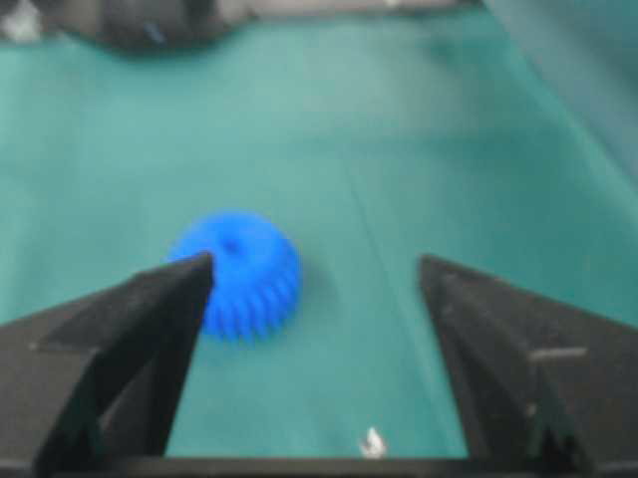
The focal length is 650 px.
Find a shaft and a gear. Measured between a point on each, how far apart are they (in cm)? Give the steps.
Shaft: pixel (374, 442), depth ≈ 32.8 cm
Gear: pixel (240, 272), depth ≈ 36.5 cm
Gap in the image plane ≈ 11.1 cm
Depth gap = 36.5 − 32.8 = 3.7 cm
Total distance = √(gap in the image plane² + depth gap²) = √(11.1² + 3.7²) = 11.7 cm
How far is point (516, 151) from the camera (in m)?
0.516
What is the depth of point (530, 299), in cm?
11.6
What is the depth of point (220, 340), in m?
0.382
